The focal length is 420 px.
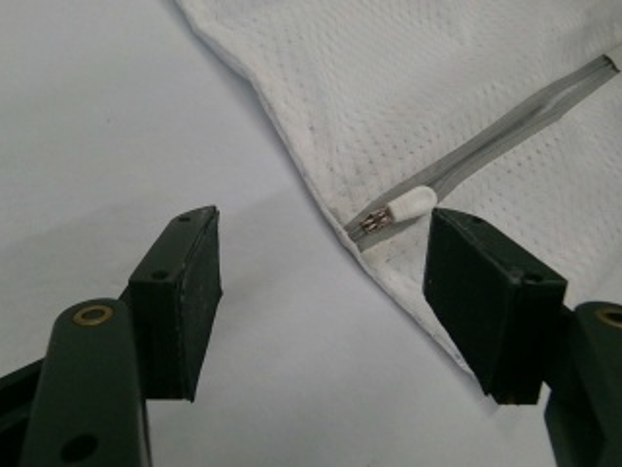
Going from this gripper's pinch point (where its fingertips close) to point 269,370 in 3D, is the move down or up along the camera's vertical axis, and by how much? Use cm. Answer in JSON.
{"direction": "down", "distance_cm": 4.3}

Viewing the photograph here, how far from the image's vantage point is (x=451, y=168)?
0.656ft

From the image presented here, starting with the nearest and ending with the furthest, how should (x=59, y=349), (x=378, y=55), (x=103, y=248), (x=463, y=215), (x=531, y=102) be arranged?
(x=59, y=349) → (x=463, y=215) → (x=103, y=248) → (x=378, y=55) → (x=531, y=102)

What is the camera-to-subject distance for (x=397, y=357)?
15.7 cm

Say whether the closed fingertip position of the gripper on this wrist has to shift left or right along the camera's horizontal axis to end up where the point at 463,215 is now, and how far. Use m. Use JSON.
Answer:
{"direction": "right", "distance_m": 0.034}

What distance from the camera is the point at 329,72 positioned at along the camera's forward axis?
0.195 m

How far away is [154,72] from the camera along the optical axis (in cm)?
16.5

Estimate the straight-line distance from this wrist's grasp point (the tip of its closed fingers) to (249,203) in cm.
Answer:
5.5

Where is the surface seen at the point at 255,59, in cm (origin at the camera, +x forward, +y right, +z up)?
(18.1, -2.4, 7.5)

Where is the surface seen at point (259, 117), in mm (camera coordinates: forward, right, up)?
(175, -22, 48)

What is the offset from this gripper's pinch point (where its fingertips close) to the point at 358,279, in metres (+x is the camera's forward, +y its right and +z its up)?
(0.051, 0.016, -0.015)

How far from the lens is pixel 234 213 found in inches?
6.11

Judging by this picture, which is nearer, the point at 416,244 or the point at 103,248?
the point at 103,248

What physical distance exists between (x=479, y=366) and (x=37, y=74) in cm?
16.9

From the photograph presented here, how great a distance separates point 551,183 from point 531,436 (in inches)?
4.80

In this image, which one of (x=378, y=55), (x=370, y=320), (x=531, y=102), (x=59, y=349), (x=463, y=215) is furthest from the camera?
(x=531, y=102)

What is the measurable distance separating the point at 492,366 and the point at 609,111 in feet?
0.826

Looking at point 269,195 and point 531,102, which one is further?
point 531,102

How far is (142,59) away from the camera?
0.165 m

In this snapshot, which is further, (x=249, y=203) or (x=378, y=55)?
(x=378, y=55)

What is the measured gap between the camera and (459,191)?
0.196m

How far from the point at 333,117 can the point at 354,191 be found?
36 mm

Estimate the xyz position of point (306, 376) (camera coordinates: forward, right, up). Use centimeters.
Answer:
(14.2, -0.2, -4.8)

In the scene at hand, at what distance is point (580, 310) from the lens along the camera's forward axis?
0.072 metres

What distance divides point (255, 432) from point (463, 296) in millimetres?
79

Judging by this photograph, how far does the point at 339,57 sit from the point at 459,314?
149 mm

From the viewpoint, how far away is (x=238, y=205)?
0.515 ft
